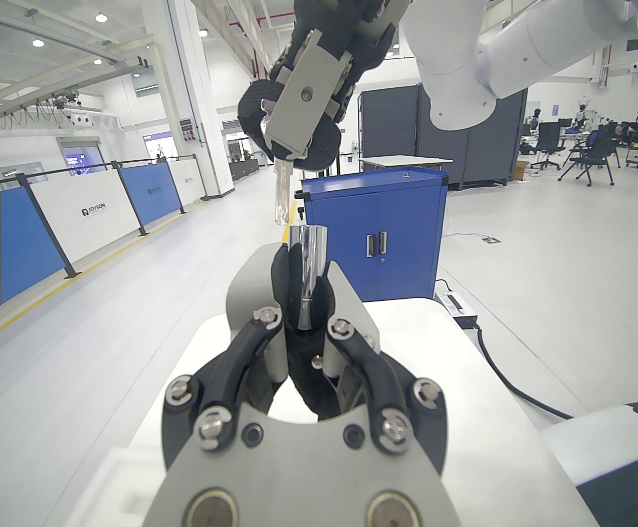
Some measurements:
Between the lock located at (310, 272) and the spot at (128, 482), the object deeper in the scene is the spot at (128, 482).
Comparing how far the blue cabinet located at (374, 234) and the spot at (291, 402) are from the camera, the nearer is the spot at (291, 402).
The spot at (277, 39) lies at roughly 557.9 centimetres from the camera.
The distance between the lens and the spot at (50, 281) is 247.3 centimetres.
